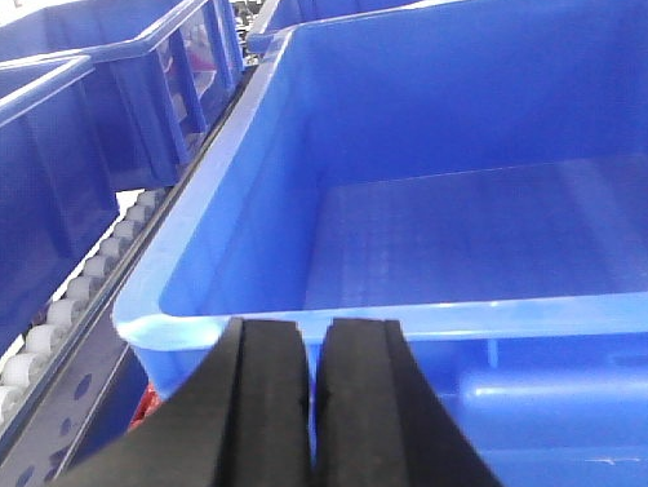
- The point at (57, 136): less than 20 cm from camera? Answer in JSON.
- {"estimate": false}
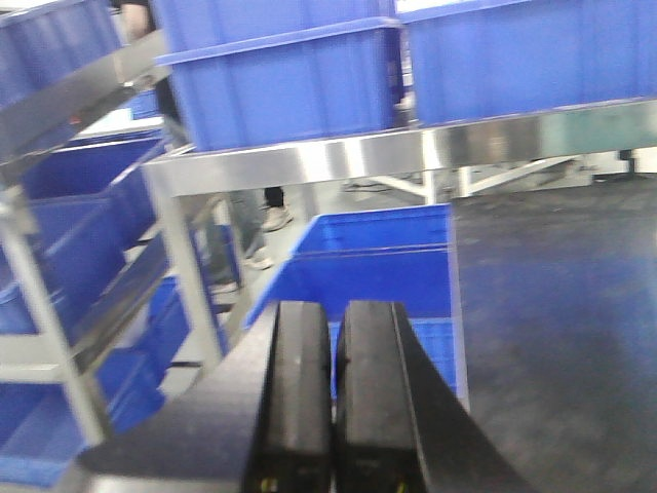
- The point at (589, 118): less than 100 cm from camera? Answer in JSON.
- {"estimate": true}
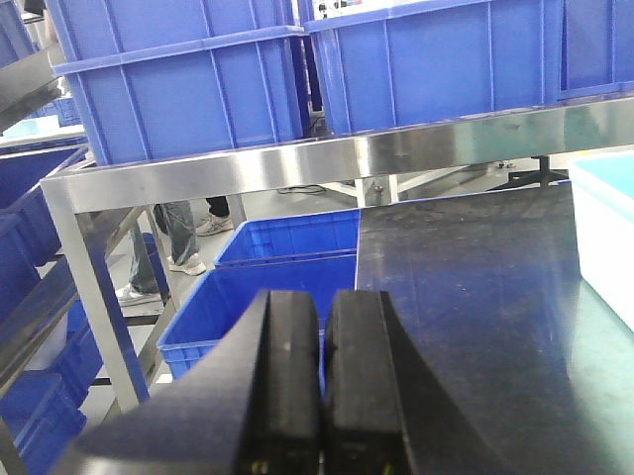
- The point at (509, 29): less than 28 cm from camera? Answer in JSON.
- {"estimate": false}
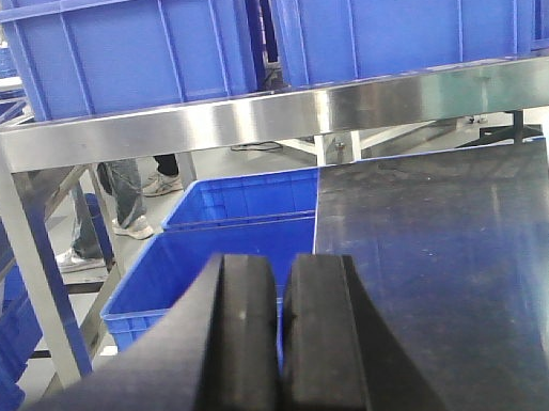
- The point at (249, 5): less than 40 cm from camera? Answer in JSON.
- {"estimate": false}
